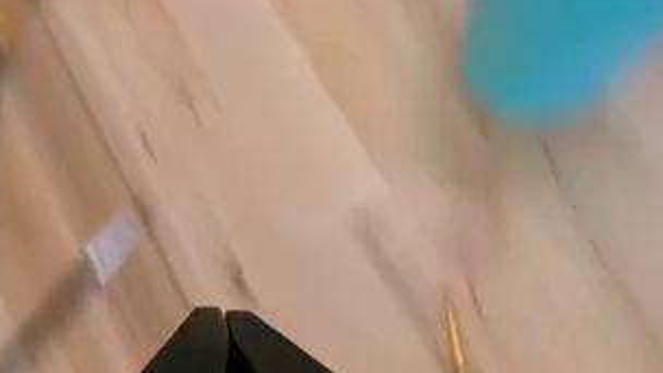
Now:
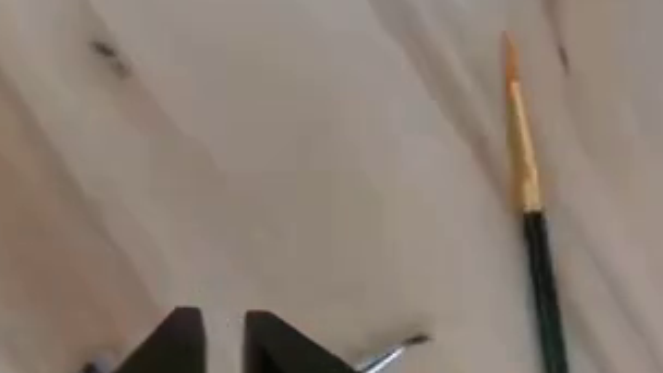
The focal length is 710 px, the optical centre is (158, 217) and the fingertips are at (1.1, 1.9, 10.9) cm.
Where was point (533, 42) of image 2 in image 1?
[460, 293]
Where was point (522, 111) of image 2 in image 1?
[453, 324]
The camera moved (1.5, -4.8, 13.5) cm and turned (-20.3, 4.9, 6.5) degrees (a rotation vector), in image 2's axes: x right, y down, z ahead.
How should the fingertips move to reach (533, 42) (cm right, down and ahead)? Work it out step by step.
Match in image 1: (460, 293)
Lens distortion: small
Without the rotation = (460, 293) rotated by (20.3, -4.9, -6.5) degrees = (391, 8)
Disparity in x = 391 - 533 = -142 px
Pixels from centre = 391 - 158 = 233 px
Depth = (focal length * move right - pixels from centre * move ahead) / disparity = (710 * 1.5 - 233 * 13.5) / (-142) = (1065 - 3145.5) / (-142) = -2080.5 / (-142) = 14.7 cm
Right of the camera = (x - centre x) * depth / focal length = (533 - 158) * 14.7 / 710 = 7.8 cm
Down from the camera = (y - centre y) * depth / focal length = (42 - 217) * 14.7 / 710 = -3.6 cm
From the fingertips = (right, down, depth) - fingertips = (7.8, -3.6, 14.7) - (1.1, 1.9, 10.9) = (6.7, -5.5, 3.8) cm
Between the fingers? no
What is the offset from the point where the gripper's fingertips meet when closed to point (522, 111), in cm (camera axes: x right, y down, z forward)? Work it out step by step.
Match in image 1: (453, 324)
Lens distortion: small
Without the rotation = (453, 324) rotated by (20.3, -4.9, -6.5) degrees = (384, 40)
Disparity in x = 384 - 522 = -138 px
Pixels from centre = 384 - 158 = 226 px
Depth = (focal length * move right - pixels from centre * move ahead) / disparity = (710 * 1.5 - 226 * 13.5) / (-138) = (1065 - 3051) / (-138) = -1986 / (-138) = 14.4 cm
Right of the camera = (x - centre x) * depth / focal length = (522 - 158) * 14.4 / 710 = 7.4 cm
Down from the camera = (y - centre y) * depth / focal length = (111 - 217) * 14.4 / 710 = -2.1 cm
From the fingertips = (right, down, depth) - fingertips = (7.4, -2.1, 14.4) - (1.1, 1.9, 10.9) = (6.3, -4.0, 3.5) cm
Between the fingers? no
